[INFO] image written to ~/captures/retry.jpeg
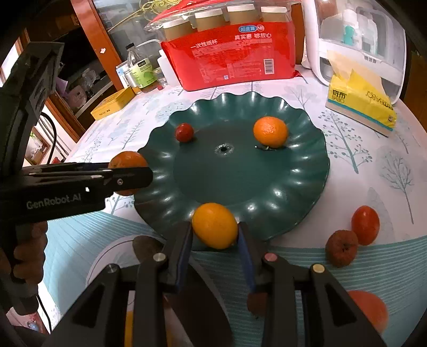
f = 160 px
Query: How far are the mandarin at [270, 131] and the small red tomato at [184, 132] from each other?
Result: About 11.7 cm apart.
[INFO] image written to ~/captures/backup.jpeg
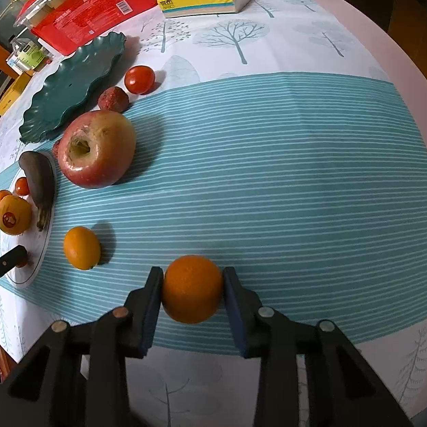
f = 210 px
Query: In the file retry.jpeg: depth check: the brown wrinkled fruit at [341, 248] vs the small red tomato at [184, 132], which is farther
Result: the small red tomato
